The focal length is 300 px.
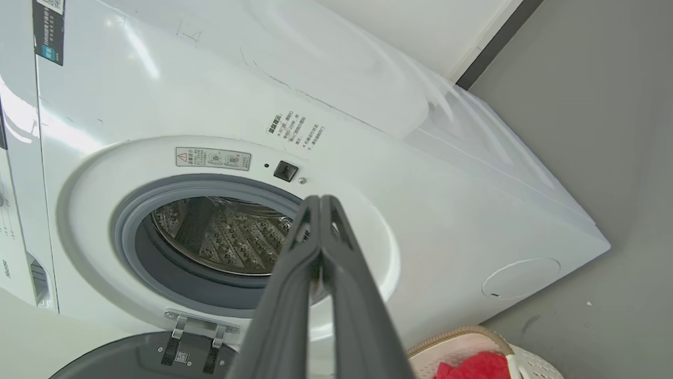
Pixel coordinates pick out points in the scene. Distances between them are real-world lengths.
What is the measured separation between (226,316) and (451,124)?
517 mm

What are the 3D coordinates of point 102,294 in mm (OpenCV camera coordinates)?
(-397, 178, 481)

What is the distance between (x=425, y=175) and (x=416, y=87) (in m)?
0.261

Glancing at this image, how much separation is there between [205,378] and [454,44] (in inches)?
38.02

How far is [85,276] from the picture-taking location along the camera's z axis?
0.451 metres

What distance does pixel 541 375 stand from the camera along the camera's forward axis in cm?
40.1

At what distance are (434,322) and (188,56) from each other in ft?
1.827

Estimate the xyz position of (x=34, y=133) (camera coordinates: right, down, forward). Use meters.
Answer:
(-0.307, -0.058, 0.278)

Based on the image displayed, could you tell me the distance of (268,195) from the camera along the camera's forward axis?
1.197ft

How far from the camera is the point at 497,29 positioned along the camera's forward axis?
0.793m

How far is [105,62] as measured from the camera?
236 mm

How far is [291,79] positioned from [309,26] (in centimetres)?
23.5

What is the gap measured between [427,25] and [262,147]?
67.8 cm

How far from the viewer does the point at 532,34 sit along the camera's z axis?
0.750m

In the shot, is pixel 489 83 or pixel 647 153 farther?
pixel 489 83

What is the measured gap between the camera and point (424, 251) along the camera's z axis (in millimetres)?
416

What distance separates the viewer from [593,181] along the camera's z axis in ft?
1.693

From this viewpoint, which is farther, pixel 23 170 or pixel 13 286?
pixel 13 286

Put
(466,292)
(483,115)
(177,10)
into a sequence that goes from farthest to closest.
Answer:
(483,115) → (466,292) → (177,10)

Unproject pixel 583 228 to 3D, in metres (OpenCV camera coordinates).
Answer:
(0.341, 0.053, 0.427)

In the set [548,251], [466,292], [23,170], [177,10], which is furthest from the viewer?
[466,292]

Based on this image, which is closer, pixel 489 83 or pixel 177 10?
pixel 177 10

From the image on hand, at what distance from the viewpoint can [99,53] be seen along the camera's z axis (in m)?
0.232
